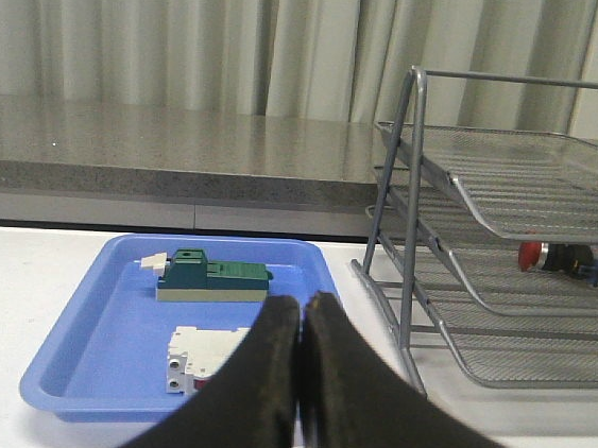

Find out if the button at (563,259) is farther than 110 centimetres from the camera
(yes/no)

no

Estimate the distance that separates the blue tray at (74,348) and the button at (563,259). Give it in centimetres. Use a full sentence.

The distance of the blue tray at (74,348) from the button at (563,259) is about 42 centimetres.

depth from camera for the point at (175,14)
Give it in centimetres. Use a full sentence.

Along the camera's viewing axis, the point at (175,14) is 120 centimetres out.

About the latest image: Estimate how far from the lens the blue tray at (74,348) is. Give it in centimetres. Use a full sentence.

The blue tray at (74,348) lies at roughly 44 centimetres from the camera.

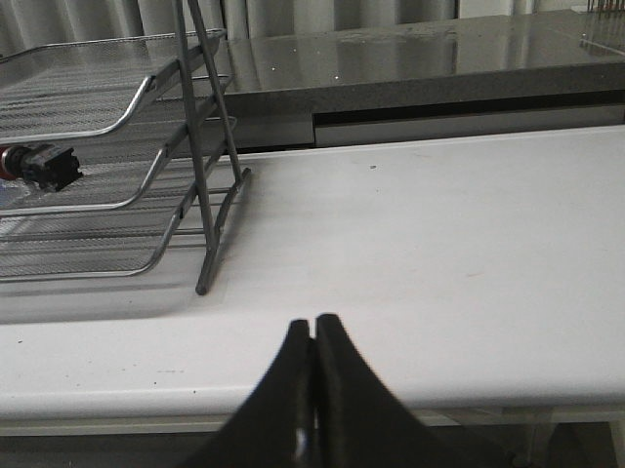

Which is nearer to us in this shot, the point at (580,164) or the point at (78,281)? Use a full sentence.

Of the point at (580,164) and the point at (78,281), the shallower in depth is the point at (78,281).

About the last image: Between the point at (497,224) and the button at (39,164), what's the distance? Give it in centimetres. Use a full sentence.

A straight line from the point at (497,224) to the button at (39,164) would be 44 centimetres long.

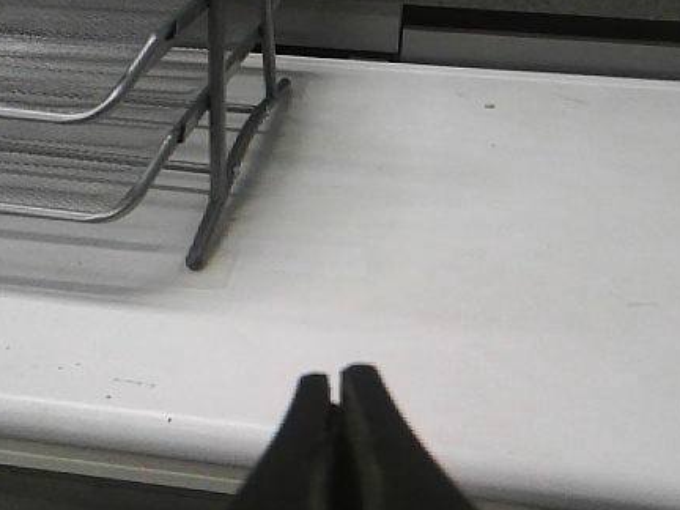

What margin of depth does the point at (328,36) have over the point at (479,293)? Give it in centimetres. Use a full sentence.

Relative to the point at (479,293), the point at (328,36) is further back by 29 centimetres.

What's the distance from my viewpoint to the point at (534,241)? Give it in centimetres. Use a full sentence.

In camera coordinates, the point at (534,241) has a depth of 48 centimetres.

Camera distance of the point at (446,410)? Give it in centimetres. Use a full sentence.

The range from the camera to the point at (446,410) is 36 centimetres.

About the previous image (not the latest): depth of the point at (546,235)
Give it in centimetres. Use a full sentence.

Measured from the camera, the point at (546,235) is 47 centimetres away.

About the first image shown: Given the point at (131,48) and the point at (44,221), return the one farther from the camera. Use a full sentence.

Given the point at (131,48) and the point at (44,221), the farther one from the lens is the point at (131,48).

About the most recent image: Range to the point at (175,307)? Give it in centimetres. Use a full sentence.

The camera sees the point at (175,307) at a depth of 41 centimetres.

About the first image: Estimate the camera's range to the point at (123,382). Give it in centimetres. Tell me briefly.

The point at (123,382) sits 43 centimetres from the camera.

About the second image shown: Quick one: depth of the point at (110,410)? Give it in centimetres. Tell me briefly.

The depth of the point at (110,410) is 35 centimetres.

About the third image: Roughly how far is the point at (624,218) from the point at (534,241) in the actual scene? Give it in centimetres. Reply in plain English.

Straight-line distance, the point at (624,218) to the point at (534,241): 7 centimetres.

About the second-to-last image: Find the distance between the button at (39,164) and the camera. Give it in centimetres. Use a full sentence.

Looking through the camera, the button at (39,164) is about 42 centimetres away.

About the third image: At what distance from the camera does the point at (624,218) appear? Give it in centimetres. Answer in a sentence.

The distance between the camera and the point at (624,218) comes out to 51 centimetres.

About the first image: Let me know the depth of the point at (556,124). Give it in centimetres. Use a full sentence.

The point at (556,124) lies at roughly 135 centimetres from the camera.

